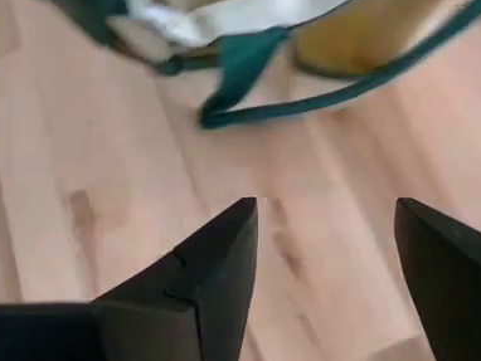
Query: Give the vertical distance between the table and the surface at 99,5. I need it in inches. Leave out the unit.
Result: 5.5
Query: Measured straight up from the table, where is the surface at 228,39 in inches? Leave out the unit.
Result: 5.3
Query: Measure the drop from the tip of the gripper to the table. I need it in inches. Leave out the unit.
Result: 6.0
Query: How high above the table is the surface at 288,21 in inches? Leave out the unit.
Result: 5.1
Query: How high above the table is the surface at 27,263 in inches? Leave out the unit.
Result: 0.0
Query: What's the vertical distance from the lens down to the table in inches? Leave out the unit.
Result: 10.3
